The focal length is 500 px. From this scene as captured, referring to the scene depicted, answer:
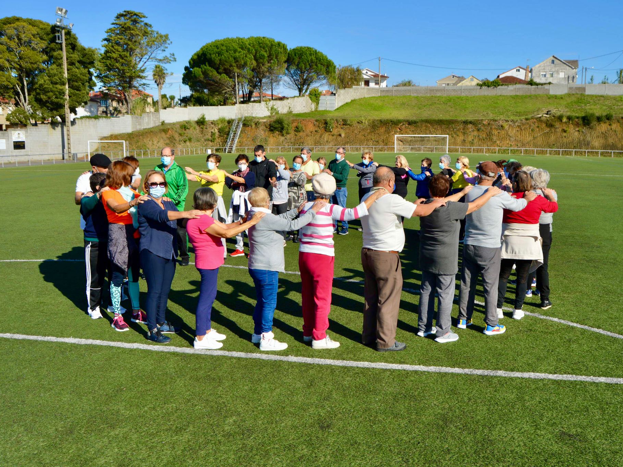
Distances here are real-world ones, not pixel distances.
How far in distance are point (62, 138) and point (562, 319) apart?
54.2 meters

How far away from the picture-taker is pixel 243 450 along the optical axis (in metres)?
3.92

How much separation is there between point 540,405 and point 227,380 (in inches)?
118

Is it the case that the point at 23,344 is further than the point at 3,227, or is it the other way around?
the point at 3,227

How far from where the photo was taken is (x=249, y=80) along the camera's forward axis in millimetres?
76478

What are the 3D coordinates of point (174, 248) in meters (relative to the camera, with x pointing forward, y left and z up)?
(6.09, 1.68, -0.18)

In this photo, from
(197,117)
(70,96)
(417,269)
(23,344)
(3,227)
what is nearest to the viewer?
(23,344)

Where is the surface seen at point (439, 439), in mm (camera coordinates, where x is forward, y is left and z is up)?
(4053, -1042, -1676)

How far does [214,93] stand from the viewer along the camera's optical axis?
7643cm

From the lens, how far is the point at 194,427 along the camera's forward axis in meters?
4.24

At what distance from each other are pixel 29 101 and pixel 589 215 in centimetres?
5357

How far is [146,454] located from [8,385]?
2.04 metres

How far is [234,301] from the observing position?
7.56 metres

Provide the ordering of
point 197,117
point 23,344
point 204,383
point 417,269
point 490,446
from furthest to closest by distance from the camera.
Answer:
point 197,117 → point 417,269 → point 23,344 → point 204,383 → point 490,446

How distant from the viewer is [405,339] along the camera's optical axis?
19.9 ft

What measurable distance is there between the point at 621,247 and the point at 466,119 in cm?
5951

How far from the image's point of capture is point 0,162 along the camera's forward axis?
43.8m

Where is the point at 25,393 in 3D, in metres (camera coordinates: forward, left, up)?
(4.80, 2.78, -1.55)

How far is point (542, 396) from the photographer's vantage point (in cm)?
471

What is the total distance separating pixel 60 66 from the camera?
5077 centimetres

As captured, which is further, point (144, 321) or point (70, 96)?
point (70, 96)

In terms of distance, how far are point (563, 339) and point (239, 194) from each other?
658cm

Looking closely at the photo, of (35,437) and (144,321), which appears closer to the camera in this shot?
(35,437)
